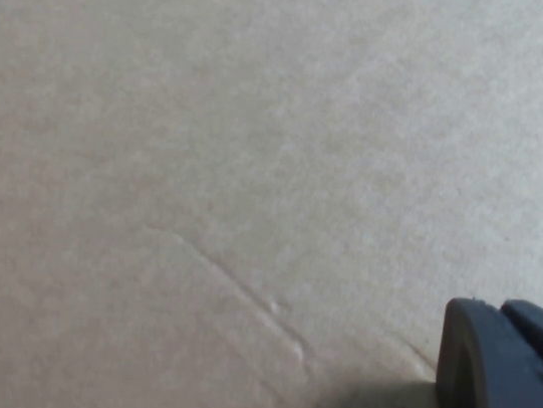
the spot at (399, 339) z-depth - 14.2cm.
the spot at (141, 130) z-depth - 16.9cm.
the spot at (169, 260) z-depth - 14.4cm.
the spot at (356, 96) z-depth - 19.1cm.
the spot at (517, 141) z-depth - 19.0cm.
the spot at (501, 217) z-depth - 17.1cm.
